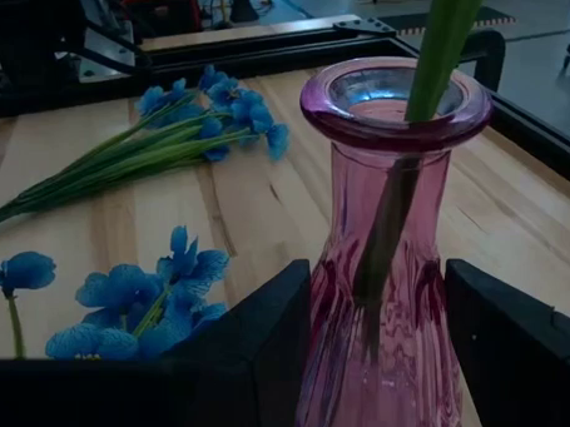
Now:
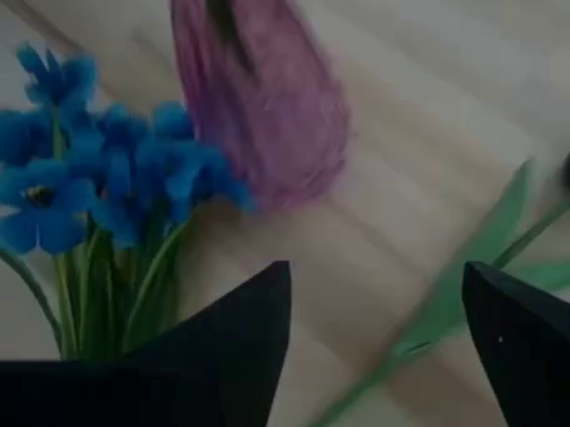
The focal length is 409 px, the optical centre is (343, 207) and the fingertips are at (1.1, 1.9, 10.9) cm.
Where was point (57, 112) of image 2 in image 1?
[169, 288]
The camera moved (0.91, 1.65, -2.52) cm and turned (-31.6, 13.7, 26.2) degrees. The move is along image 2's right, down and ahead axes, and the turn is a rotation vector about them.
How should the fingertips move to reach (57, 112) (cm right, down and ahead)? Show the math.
Match in image 1: (169, 288)
Lens distortion: too large to triangulate
Depth: about 15.1 cm
Right of the camera: about -10.7 cm
Down from the camera: about -3.6 cm
From the fingertips = (right, down, depth) - fingertips = (-10.7, -3.6, 15.1) - (1.1, 1.9, 10.9) = (-11.8, -5.5, 4.2) cm
Is that point where the fingertips would close? no
